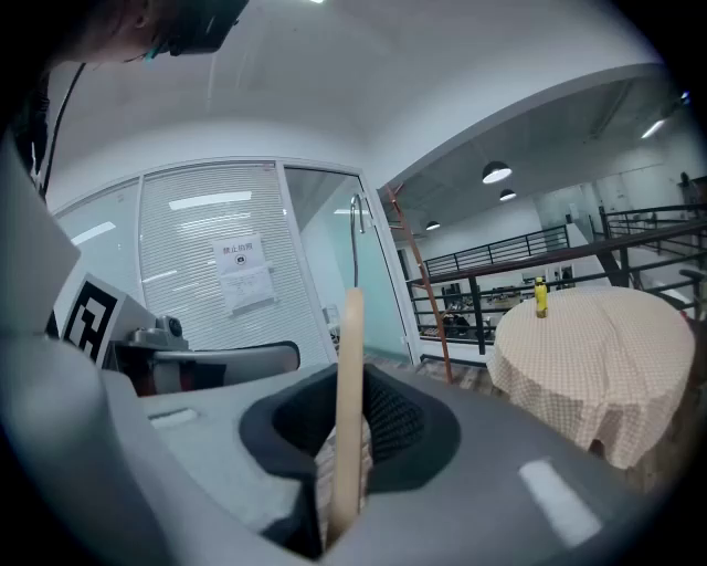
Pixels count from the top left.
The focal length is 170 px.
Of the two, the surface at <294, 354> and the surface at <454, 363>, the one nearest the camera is the surface at <294, 354>.
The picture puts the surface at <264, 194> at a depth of 1.16 metres.
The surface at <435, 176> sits 4.40 metres from the camera.
